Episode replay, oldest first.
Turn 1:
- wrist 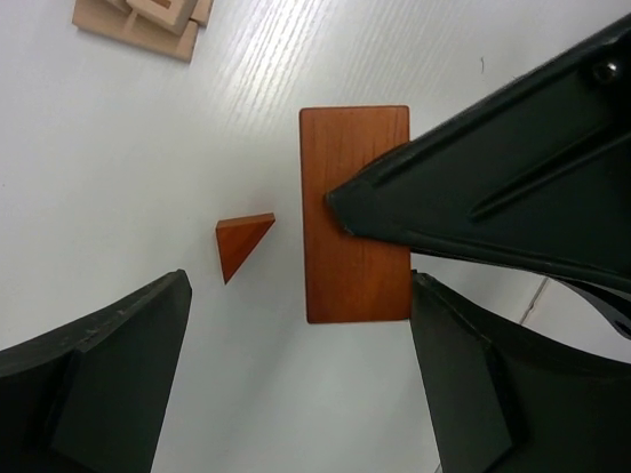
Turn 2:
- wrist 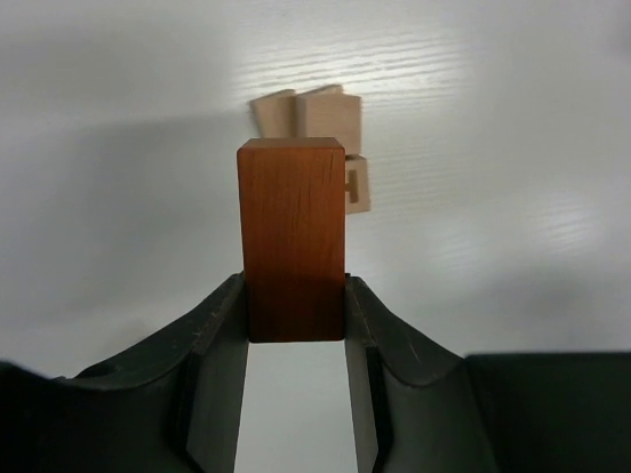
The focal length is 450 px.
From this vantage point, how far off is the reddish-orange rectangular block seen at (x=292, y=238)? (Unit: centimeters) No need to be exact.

13

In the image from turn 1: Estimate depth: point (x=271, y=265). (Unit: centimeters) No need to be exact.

35

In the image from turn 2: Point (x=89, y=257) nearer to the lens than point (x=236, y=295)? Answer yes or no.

no

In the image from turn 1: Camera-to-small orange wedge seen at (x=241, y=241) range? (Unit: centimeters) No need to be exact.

31

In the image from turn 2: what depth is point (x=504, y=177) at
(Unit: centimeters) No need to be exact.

31

